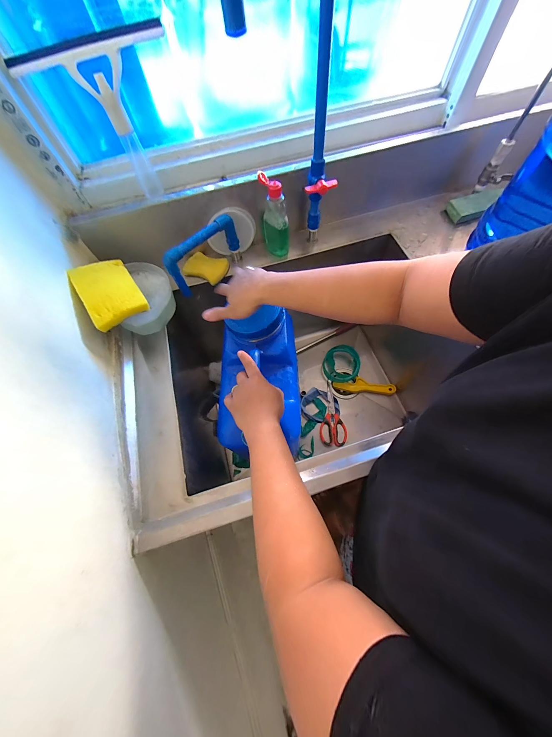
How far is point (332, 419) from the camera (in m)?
0.831
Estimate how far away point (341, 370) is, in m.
0.893
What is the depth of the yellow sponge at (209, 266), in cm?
62.4
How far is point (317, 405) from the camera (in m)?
0.835
